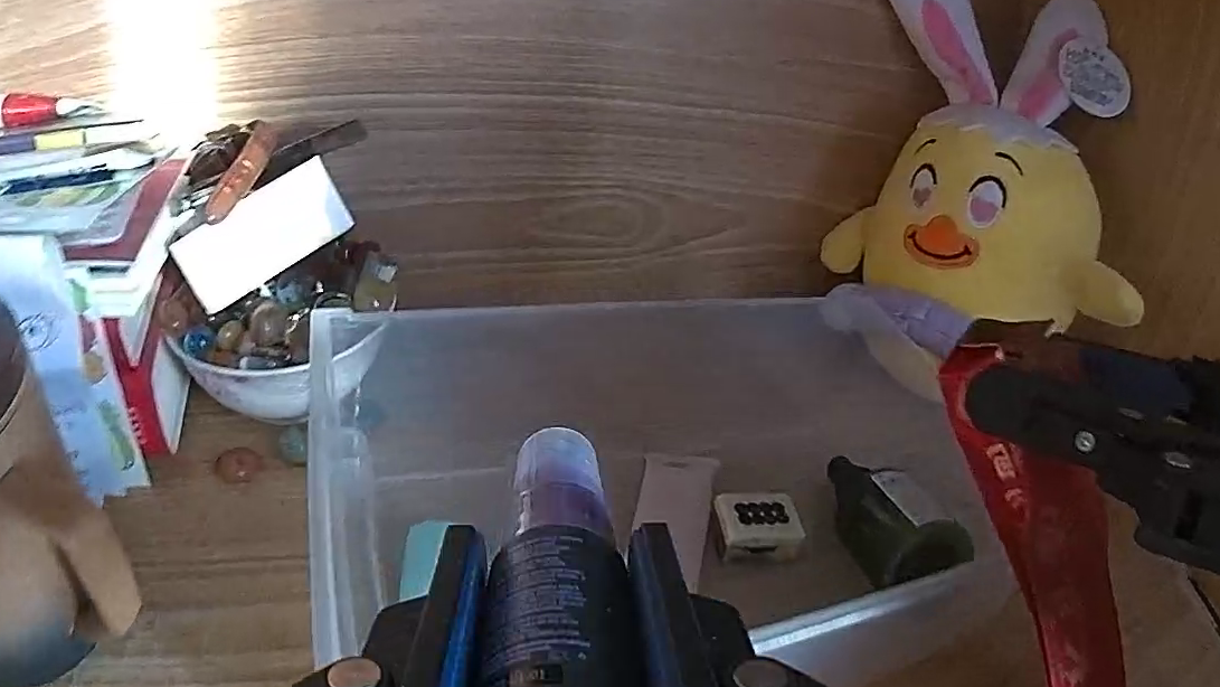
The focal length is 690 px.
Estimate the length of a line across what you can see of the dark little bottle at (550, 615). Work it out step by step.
Real span ≈ 2.2 cm
Endpoints: (481, 620), (634, 611)
Span in the image = √((634 − 481)² + (620 − 611)²) = 153 px
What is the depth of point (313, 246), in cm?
26.3
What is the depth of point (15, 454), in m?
0.145
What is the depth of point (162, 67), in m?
0.259
